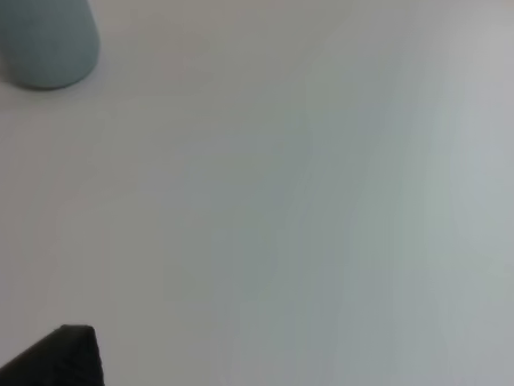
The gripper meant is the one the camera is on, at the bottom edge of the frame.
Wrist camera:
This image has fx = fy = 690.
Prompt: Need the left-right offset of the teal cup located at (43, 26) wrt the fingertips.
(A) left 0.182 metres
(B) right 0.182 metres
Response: (A) left 0.182 metres

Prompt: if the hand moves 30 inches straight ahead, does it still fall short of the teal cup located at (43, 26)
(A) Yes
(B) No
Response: (B) No

